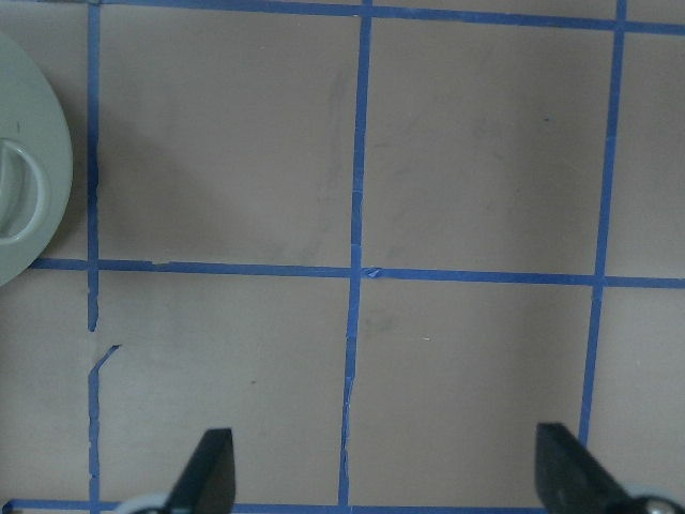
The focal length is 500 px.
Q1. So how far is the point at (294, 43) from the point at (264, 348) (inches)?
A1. 11.1

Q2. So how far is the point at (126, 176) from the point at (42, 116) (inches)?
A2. 3.3

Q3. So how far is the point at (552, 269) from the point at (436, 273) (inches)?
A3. 4.5

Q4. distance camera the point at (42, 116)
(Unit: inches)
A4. 15.4

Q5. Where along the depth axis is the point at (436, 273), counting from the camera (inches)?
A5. 18.6

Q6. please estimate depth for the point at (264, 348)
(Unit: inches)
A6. 18.7

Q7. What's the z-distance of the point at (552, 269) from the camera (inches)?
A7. 18.8

